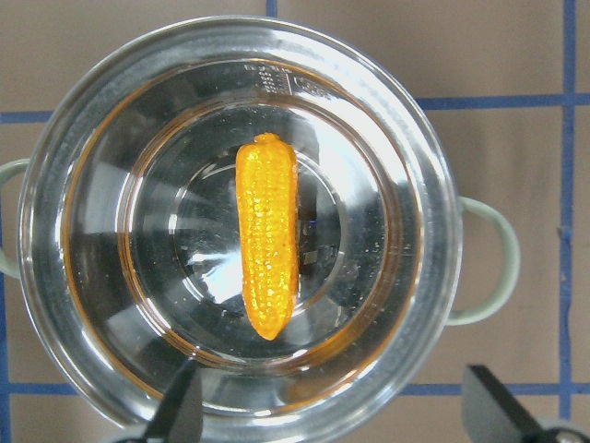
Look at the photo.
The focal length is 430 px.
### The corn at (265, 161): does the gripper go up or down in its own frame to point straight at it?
Up.

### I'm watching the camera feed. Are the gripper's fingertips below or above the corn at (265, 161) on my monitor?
Below.

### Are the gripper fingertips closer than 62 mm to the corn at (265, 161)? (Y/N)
N.

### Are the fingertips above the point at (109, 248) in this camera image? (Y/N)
N.

